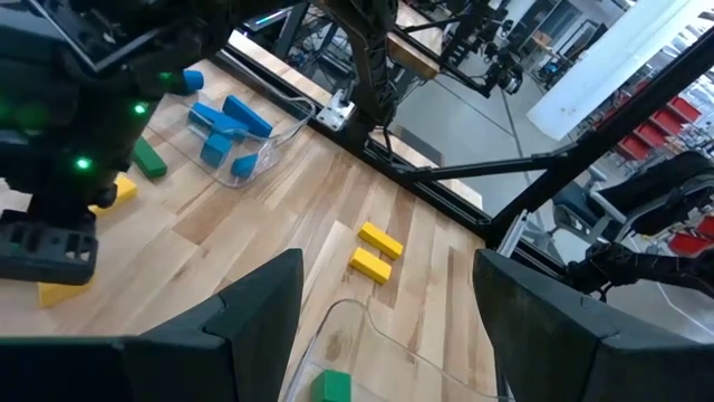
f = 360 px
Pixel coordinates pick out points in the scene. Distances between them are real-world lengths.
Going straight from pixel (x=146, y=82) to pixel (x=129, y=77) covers 1 centimeter.
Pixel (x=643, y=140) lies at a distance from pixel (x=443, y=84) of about 267 centimeters.
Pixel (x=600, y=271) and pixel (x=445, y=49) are 154 centimeters apart.
